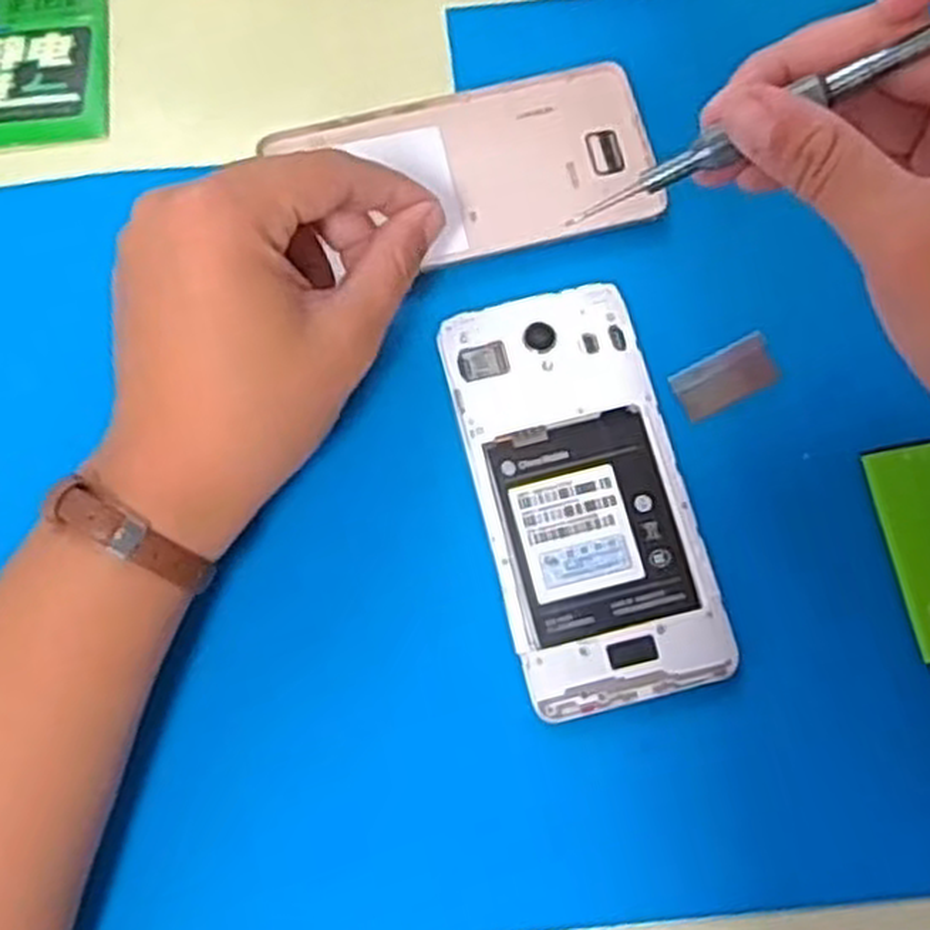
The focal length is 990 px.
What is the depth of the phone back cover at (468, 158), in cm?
38.0
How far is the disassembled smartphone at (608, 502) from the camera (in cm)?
34.2
